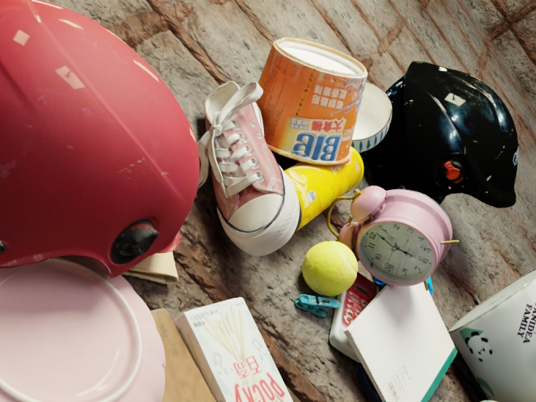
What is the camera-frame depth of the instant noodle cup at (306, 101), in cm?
84.2
